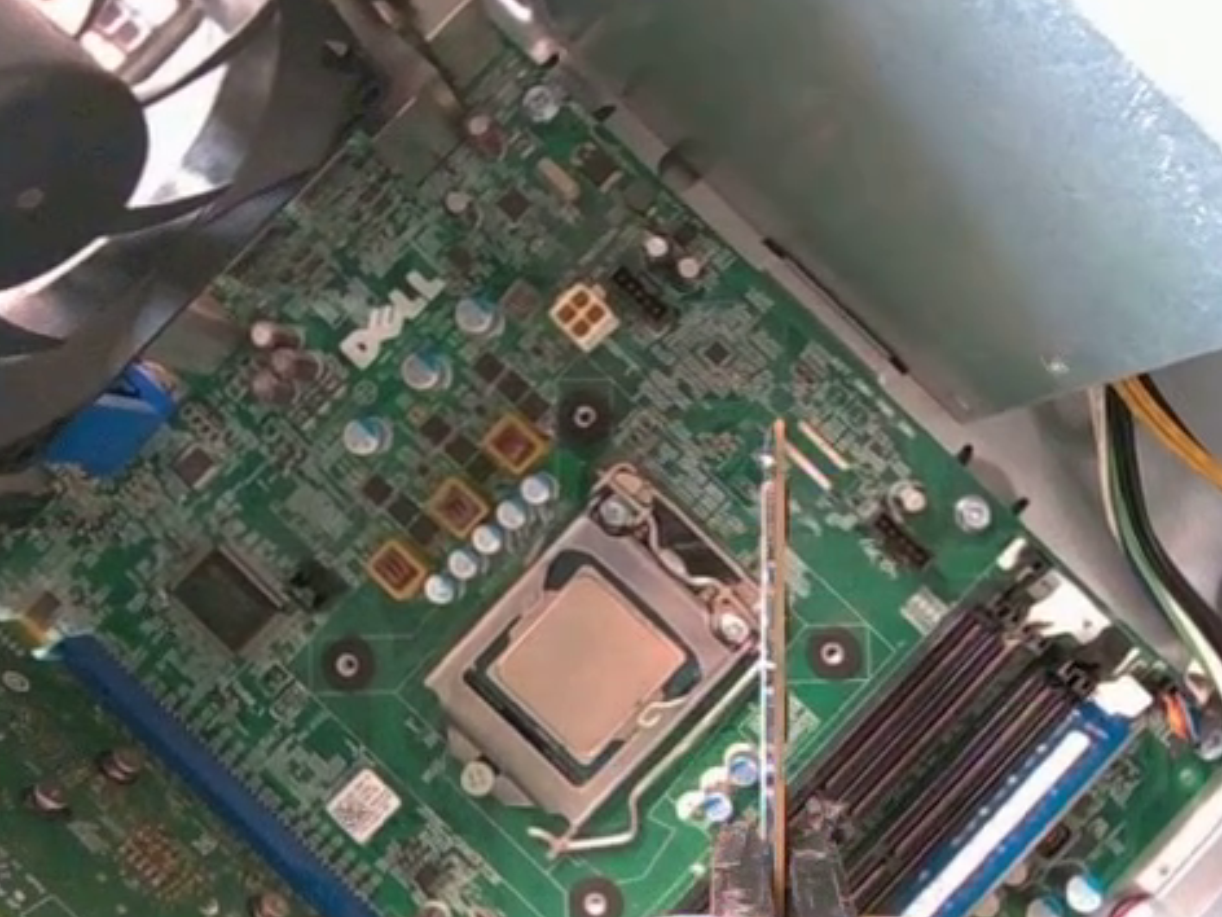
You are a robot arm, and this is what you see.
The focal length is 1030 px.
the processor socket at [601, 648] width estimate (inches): 1.8
